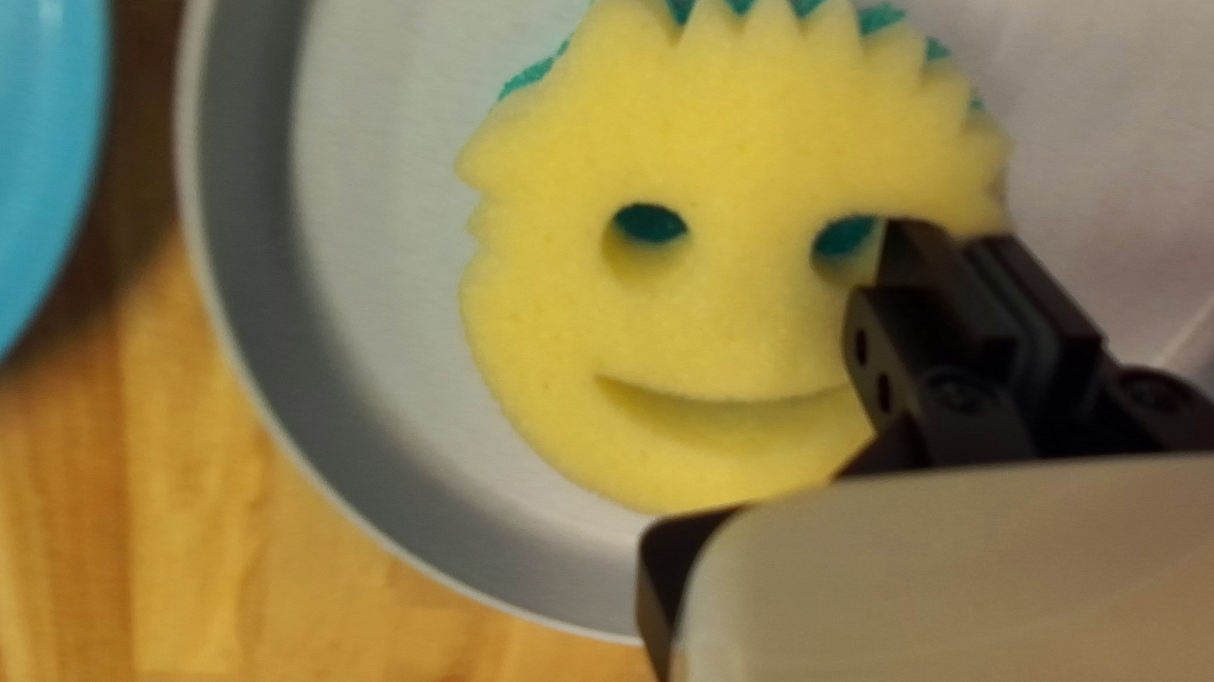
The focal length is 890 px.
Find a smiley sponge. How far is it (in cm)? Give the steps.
Location: (697, 158)
Endpoints: (553, 465), (853, 6)
Span in the image = sqrt((853 - 553)^2 + (465 - 6)^2) = 548 px
True span: about 9.3 cm
Distance = focal length * true span / span in the image = 890 * 9.3 / 548 = 15.1 cm
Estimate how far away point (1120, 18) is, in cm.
18.0
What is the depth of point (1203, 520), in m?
0.073
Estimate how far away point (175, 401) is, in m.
0.212
